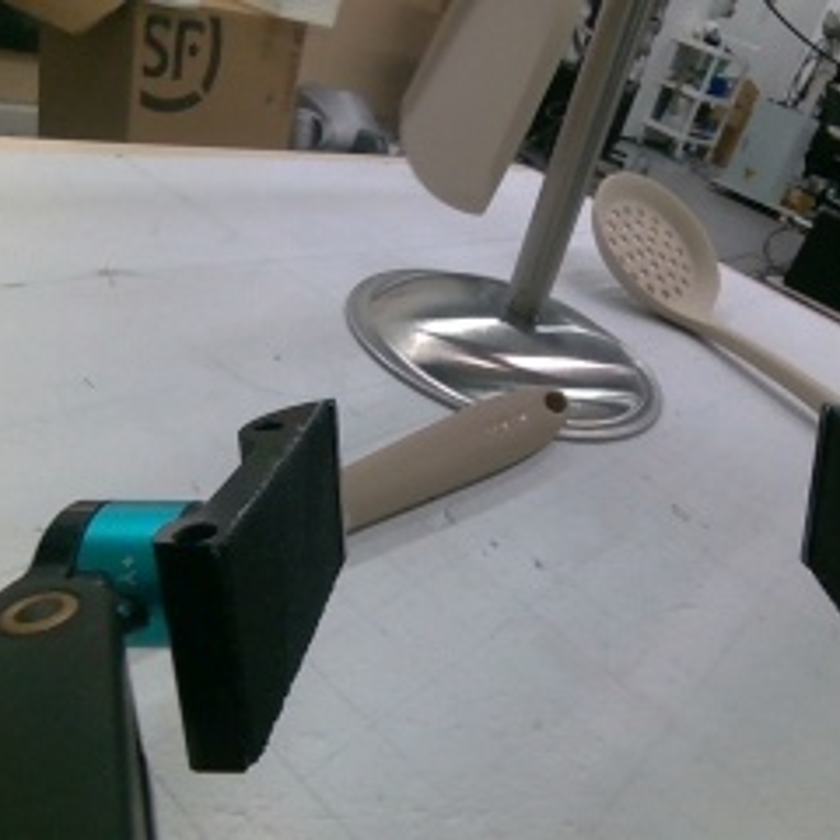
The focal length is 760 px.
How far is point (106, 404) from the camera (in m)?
0.22
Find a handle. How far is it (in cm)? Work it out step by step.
Location: (502, 428)
Endpoints: (437, 425), (466, 485)
Span in pixels = √((466 − 437)² + (485 − 425)²) = 67 px
Physical span ≈ 2.1 cm
Distance = focal length × physical span ÷ span in pixels = 760 × 2.1 ÷ 67 = 23.8 cm
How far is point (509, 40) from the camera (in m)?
0.24
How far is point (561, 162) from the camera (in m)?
0.30
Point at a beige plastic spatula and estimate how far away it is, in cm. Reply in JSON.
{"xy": [495, 50], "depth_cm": 24.5}
